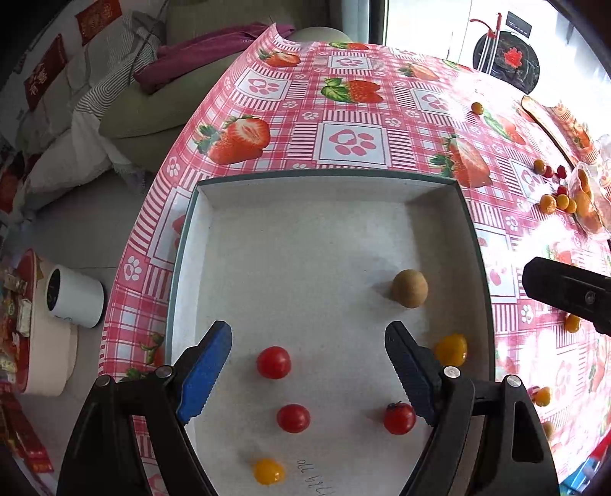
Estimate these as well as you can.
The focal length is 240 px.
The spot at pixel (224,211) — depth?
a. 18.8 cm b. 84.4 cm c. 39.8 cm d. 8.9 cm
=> a. 18.8 cm
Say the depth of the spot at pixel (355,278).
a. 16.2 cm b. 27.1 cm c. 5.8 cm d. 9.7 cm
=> a. 16.2 cm
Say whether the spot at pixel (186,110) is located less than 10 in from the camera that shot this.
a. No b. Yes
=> a. No
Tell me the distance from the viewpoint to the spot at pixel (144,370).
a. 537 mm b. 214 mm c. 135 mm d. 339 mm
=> c. 135 mm
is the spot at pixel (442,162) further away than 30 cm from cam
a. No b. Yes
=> a. No
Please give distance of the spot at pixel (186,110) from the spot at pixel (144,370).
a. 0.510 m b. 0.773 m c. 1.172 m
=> b. 0.773 m
